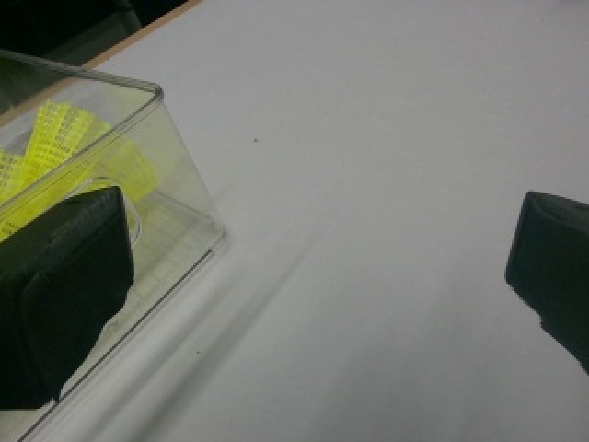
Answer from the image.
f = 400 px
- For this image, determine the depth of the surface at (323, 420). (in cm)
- about 12.9 centimeters
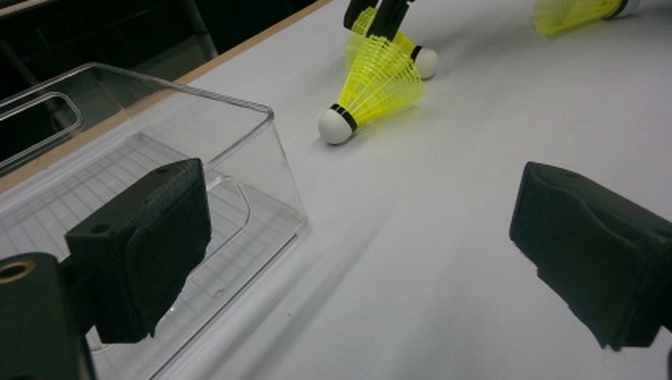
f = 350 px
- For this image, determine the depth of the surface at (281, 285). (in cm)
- about 18.6 centimeters
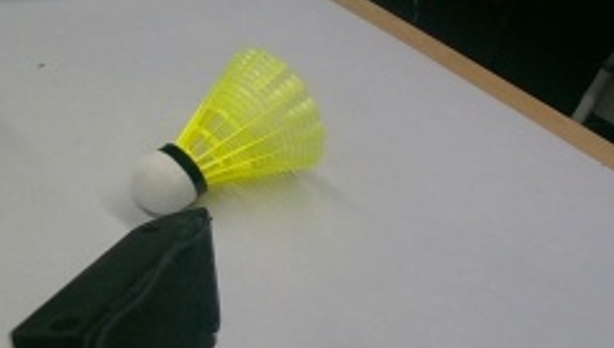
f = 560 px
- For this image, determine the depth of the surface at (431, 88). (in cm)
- about 42.0 centimeters
